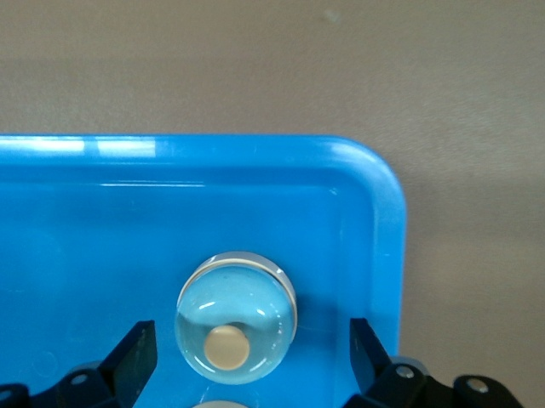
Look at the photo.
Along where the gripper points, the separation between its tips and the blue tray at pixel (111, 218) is 2.5 centimetres.
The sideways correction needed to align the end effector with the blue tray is 8.0 centimetres to the left.
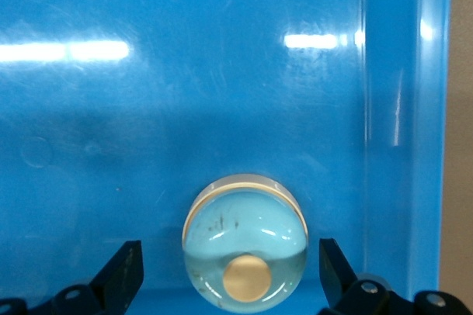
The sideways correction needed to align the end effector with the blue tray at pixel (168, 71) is 3.1 centimetres to the left.
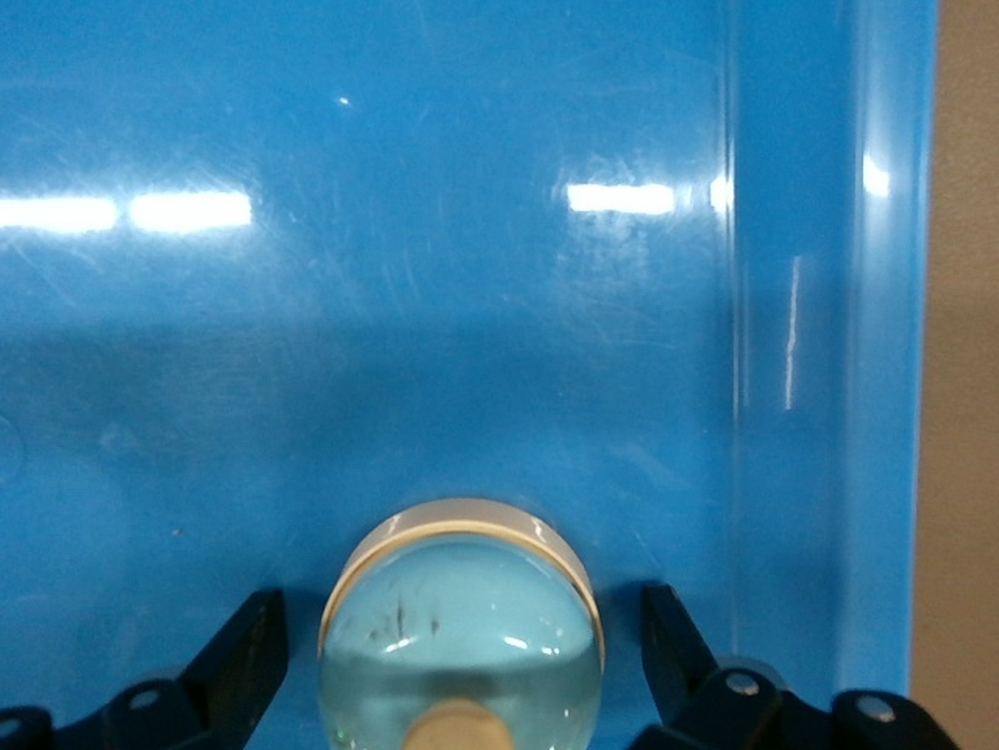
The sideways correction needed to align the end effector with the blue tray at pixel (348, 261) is 2.3 centimetres to the left.
